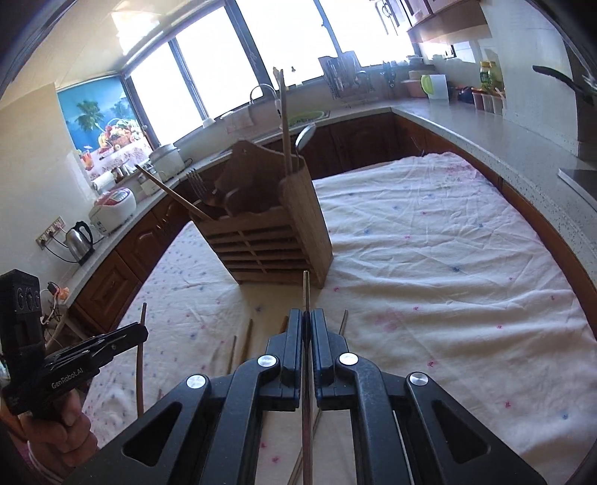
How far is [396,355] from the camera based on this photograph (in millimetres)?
184

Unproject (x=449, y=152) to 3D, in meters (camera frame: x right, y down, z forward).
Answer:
(0.358, -0.254, 0.440)

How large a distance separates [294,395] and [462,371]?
170 millimetres

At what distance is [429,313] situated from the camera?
20.1cm

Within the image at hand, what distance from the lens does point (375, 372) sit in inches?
2.63

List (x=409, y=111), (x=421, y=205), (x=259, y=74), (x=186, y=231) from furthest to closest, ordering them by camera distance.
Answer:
(x=259, y=74) > (x=409, y=111) > (x=186, y=231) > (x=421, y=205)

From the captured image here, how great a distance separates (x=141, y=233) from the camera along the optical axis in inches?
41.96

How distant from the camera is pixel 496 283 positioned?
18.6 centimetres

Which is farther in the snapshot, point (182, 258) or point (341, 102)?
point (341, 102)

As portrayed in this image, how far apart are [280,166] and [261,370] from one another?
0.23 m

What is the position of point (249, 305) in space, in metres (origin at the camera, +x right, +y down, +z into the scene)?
(-0.073, 0.067, 0.299)

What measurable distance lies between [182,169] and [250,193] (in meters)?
1.86

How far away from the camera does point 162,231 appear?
1.22 meters

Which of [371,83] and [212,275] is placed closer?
[212,275]

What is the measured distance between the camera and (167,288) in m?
0.41

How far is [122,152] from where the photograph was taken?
1.48m

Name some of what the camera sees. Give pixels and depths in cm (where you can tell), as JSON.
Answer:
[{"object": "utensil holder", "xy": [272, 239], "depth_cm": 25.4}, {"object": "rice cooker", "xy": [114, 209], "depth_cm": 94.8}, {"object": "thin metal chopstick", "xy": [306, 287], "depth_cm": 14.1}, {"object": "kettle", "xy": [80, 239]}, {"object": "wooden chopstick", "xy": [140, 366]}]

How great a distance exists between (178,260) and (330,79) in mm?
1437
